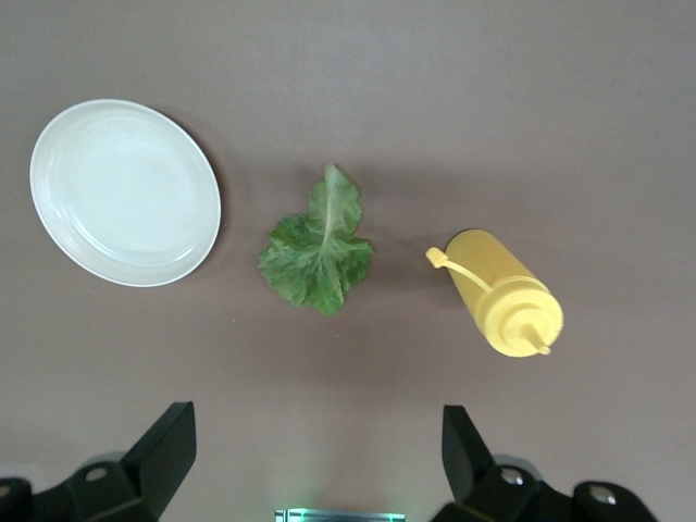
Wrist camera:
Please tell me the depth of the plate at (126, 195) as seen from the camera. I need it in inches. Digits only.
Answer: 18
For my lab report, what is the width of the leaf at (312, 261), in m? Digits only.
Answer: 0.14
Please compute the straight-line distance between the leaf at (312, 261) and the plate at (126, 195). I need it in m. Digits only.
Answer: 0.22
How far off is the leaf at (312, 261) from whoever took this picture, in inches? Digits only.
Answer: 18
